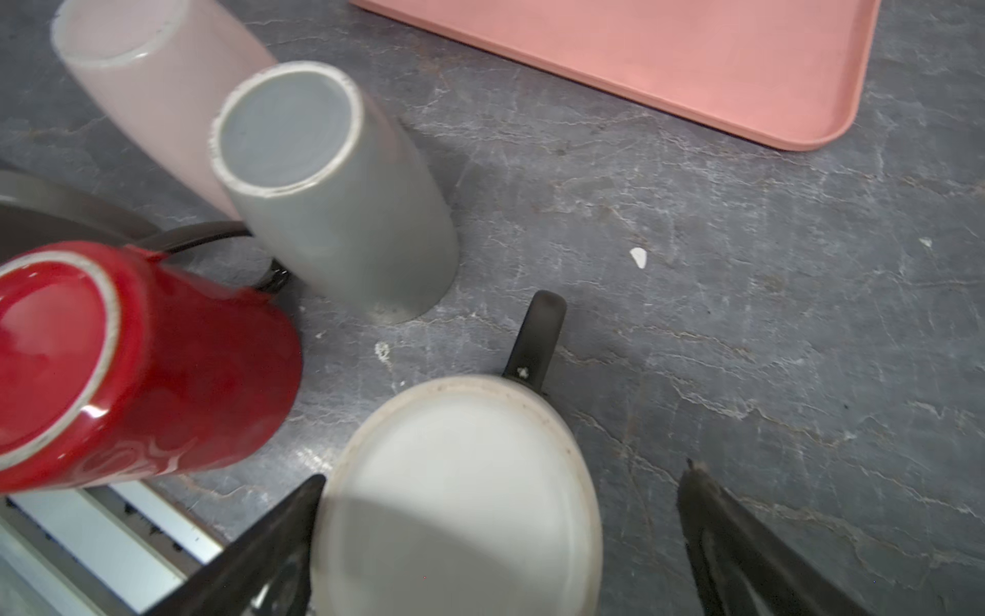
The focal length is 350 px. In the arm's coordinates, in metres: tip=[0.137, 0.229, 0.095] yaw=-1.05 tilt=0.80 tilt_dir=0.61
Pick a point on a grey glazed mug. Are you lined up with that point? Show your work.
Grey glazed mug: at (323, 174)
Spot straight below the gripper: (502, 494)
Offset right in the picture ~ -0.055 m
Offset up in the picture ~ 0.087 m
Picture right, in the arm's axes = (cos(yaw), sin(yaw)) = (cos(-1.05), sin(-1.05)) = (0.498, -0.867)
Picture up, in the arm's axes = (-sin(yaw), cos(yaw)) = (0.867, 0.498)
Move = offset right * picture right + offset up * picture up = -0.055 * (0.498, -0.867) + 0.087 * (0.867, 0.498) = (0.048, 0.091) m
Goal = tip + move = (0.137, 0.229) + (0.048, 0.091) = (0.185, 0.320) m
Length of the move = sqrt(0.048**2 + 0.091**2) = 0.103 m
Lined up (within 0.02 m)? 0.103 >= 0.02, so no
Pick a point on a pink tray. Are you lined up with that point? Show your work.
Pink tray: at (754, 67)
Spot straight below the gripper: (502, 494)
Offset right in the picture ~ 0.165 m
Offset up in the picture ~ 0.230 m
Picture right, in the arm's axes = (cos(yaw), sin(yaw)) = (cos(-1.05), sin(-1.05)) = (0.498, -0.867)
Picture up, in the arm's axes = (-sin(yaw), cos(yaw)) = (0.867, 0.498)
Move = offset right * picture right + offset up * picture up = 0.165 * (0.498, -0.867) + 0.230 * (0.867, 0.498) = (0.282, -0.029) m
Goal = tip + move = (0.137, 0.229) + (0.282, -0.029) = (0.419, 0.200) m
Length of the move = sqrt(0.282**2 + (-0.029)**2) = 0.283 m
Lined up (within 0.02 m)? 0.283 >= 0.02, so no
